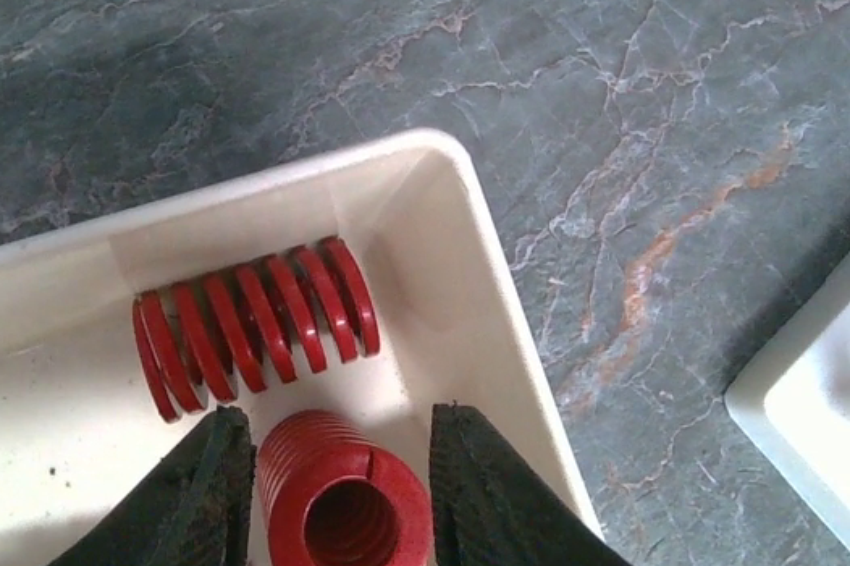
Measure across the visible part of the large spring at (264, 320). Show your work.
True size ~ 5.3 cm
Opposite edges: (140, 362), (368, 287)
Apparent size = sqrt((368 - 140)**2 + (362 - 287)**2) = 240 px
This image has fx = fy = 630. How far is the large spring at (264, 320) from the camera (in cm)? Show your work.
Distance = focal length * true size / apparent size = 630 * 5.3 / 240 = 13.9 cm
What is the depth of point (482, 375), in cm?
12.0
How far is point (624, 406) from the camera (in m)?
0.177
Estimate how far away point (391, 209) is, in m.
0.135
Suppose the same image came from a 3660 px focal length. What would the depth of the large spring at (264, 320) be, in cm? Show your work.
Distance = focal length * true size / apparent size = 3660 * 5.3 / 240 = 80.8 cm
